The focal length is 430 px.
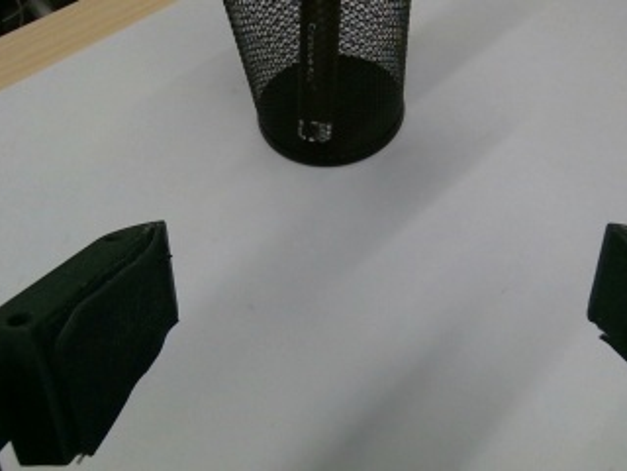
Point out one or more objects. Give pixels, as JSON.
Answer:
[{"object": "mesh cup", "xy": [330, 77]}]

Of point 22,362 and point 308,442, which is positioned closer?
point 22,362

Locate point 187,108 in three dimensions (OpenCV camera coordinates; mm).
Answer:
(-74, -75, 258)

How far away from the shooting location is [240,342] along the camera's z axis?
0.18m

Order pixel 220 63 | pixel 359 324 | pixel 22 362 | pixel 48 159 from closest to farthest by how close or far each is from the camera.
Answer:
1. pixel 22 362
2. pixel 359 324
3. pixel 48 159
4. pixel 220 63

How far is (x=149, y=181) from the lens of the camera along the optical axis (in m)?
0.23

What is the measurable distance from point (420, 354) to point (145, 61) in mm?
248

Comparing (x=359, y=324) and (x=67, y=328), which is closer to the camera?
(x=67, y=328)

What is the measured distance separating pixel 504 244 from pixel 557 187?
1.77 inches

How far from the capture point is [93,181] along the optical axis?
23.8 cm

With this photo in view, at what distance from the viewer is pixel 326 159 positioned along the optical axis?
22.1 cm

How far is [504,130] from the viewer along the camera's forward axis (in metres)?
0.22

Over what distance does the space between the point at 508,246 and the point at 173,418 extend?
0.525ft

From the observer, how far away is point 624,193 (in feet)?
0.64

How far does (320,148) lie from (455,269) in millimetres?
90

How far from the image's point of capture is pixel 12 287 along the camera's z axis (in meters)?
0.21

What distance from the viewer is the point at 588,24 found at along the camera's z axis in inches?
10.16

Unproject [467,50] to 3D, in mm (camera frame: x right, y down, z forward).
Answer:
(96, -116, 257)
